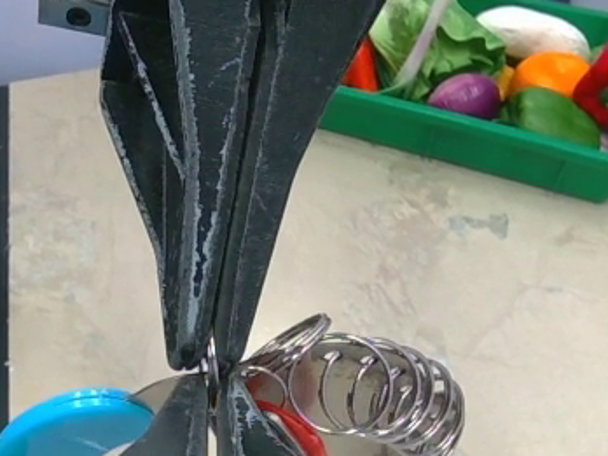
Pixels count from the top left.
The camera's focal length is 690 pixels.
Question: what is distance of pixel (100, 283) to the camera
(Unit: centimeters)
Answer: 60.2 centimeters

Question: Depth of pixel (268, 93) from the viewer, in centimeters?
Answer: 12.7 centimeters

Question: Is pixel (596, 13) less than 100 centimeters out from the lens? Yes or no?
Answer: yes

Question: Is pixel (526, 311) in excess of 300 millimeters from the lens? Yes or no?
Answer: yes

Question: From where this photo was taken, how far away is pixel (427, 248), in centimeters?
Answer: 64.6 centimeters

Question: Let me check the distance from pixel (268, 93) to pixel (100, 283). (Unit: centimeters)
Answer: 51.2 centimeters

